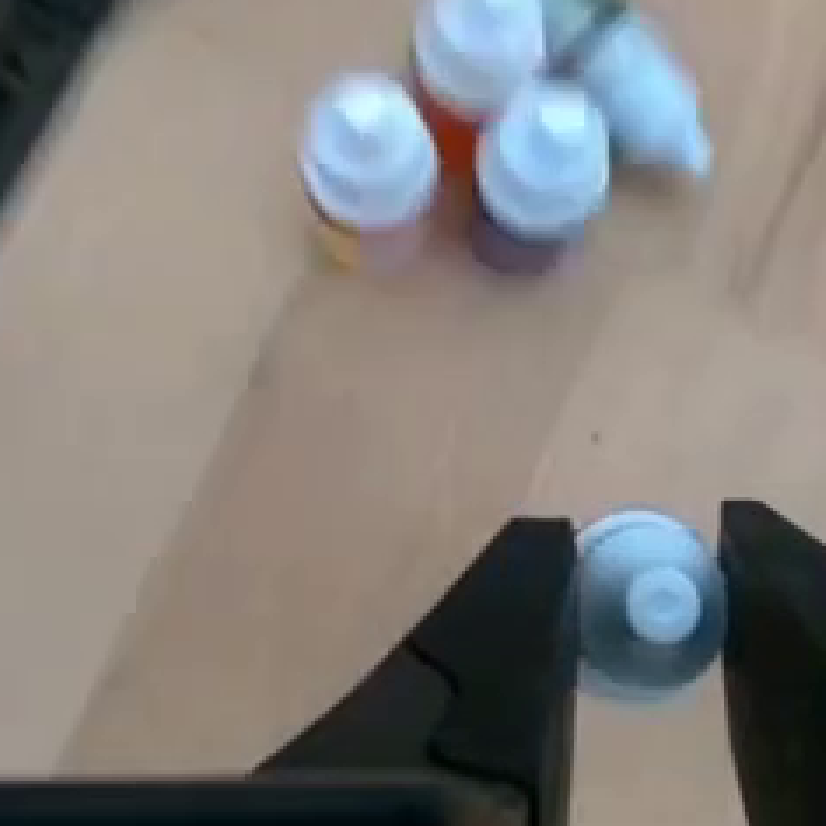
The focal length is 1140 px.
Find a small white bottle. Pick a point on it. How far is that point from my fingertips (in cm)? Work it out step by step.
Where the fingertips would meet: at (646, 545), depth ~ 10.9 cm
Small white bottle: at (369, 148), depth ~ 14.2 cm
Ahead = object depth - fingertip depth = 14.2 - 10.9 = 3.3 cm
Right of the fingertips ~ -3.1 cm
Down from the fingertips ~ -4.4 cm
Total distance = sqrt(ahead**2 + right**2 + down**2) = sqrt(3.3**2 + (-3.1)**2 + (-4.4)**2) = 6.3 cm
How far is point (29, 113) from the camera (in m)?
0.18
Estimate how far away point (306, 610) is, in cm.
17.1
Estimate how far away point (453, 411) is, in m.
0.18
